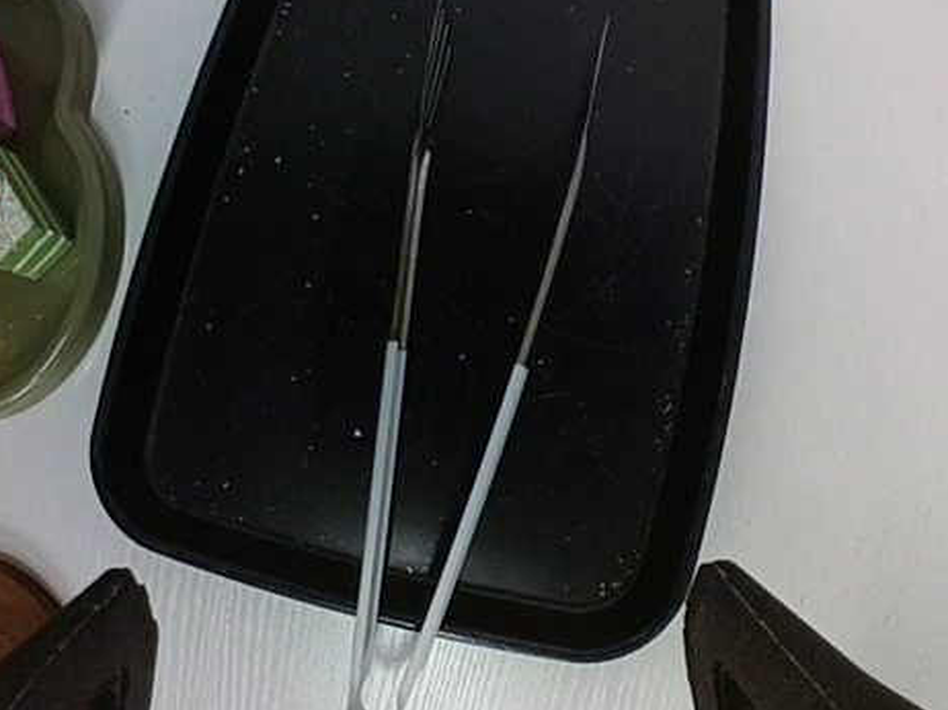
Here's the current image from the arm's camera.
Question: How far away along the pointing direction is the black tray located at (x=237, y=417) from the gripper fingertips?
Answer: 161 millimeters

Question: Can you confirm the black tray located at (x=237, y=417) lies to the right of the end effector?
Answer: no

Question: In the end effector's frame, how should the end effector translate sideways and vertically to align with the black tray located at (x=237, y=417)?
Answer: left: 75 millimeters / down: 95 millimeters

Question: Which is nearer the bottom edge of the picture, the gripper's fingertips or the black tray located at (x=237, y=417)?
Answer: the gripper's fingertips

